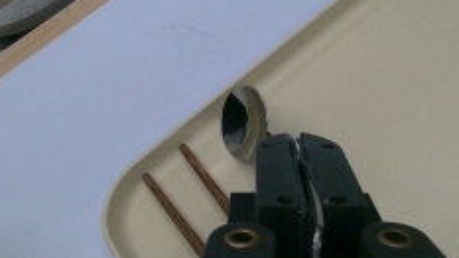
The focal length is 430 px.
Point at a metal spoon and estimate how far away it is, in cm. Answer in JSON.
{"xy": [245, 121], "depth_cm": 19.6}
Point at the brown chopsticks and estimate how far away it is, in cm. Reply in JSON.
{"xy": [176, 217], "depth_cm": 20.6}
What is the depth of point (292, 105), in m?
0.23
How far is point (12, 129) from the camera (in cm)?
30.9
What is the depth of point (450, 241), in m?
0.16
